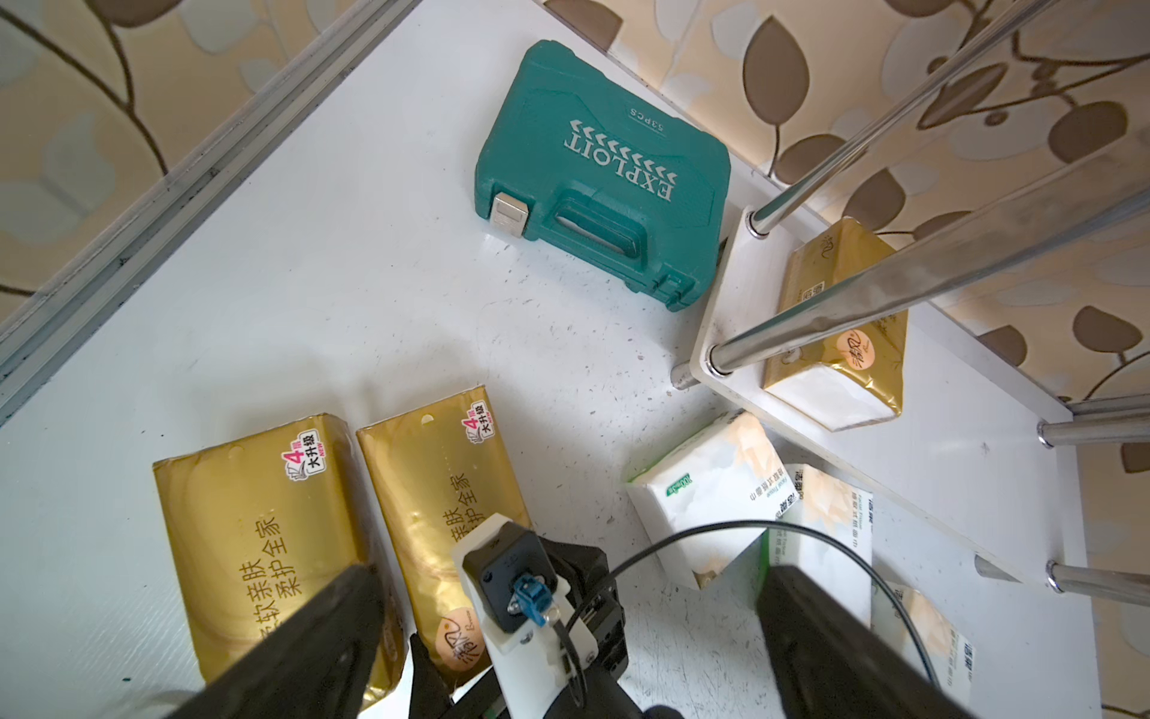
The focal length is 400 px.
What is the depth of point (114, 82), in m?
0.283
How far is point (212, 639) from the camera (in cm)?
20.1
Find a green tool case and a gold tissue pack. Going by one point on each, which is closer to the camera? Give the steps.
Green tool case: at (617, 178), depth ≈ 38.6 cm
Gold tissue pack: at (265, 535), depth ≈ 21.5 cm
Depths: 21.5 < 38.6
Closer: gold tissue pack
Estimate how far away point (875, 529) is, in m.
0.453
